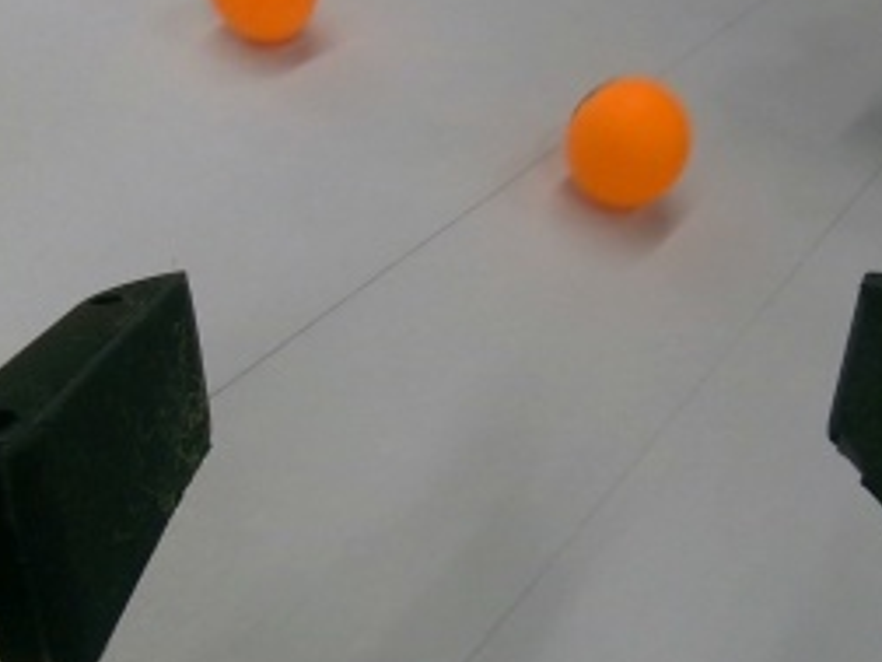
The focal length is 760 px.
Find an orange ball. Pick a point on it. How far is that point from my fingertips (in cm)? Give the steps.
Where the fingertips would meet: pixel (505, 346), depth ≈ 10.8 cm
Orange ball: pixel (628, 120), depth ≈ 22.9 cm
Ahead = object depth − fingertip depth = 22.9 − 10.8 = 12.1 cm
Right of the fingertips ≈ 4.2 cm
Down from the fingertips ≈ -7.3 cm
Distance = √(ahead² + right² + down²) = √(12.1² + 4.2² + (-7.3)²) = 14.7 cm
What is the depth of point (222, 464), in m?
0.184
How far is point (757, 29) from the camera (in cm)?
34.6
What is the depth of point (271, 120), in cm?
26.2
